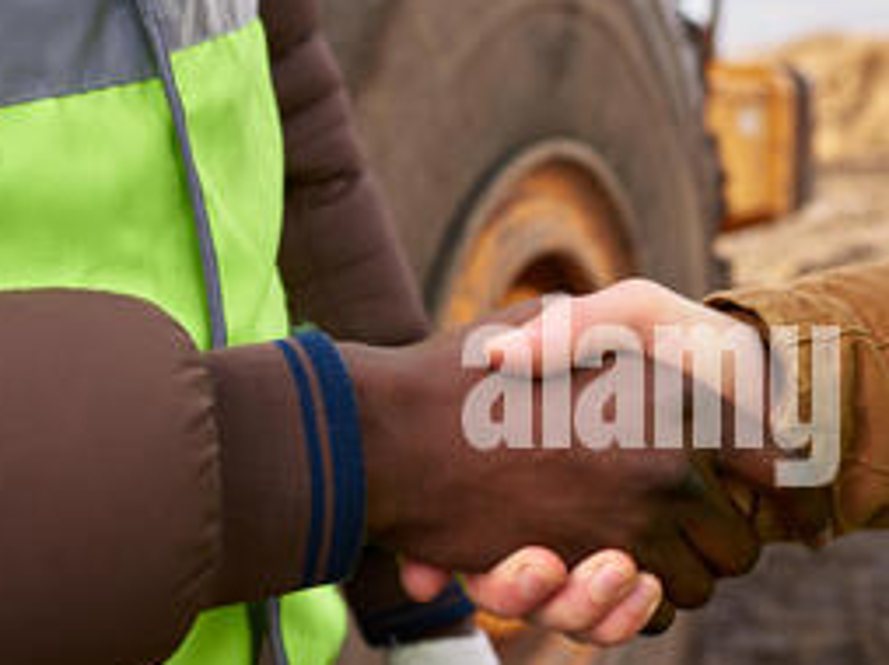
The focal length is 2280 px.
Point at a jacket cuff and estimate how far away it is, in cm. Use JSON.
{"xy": [288, 467], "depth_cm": 87.0}
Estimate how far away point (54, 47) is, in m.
0.831
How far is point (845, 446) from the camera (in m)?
1.011
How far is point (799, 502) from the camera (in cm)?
103.9
